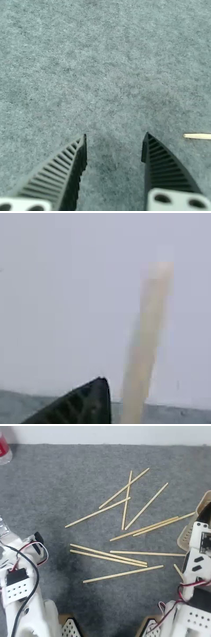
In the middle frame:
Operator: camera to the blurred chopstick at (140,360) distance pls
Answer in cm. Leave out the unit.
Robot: 51.6
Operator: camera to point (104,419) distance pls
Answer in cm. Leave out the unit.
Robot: 12.3
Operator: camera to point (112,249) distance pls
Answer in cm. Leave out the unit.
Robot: 46.4
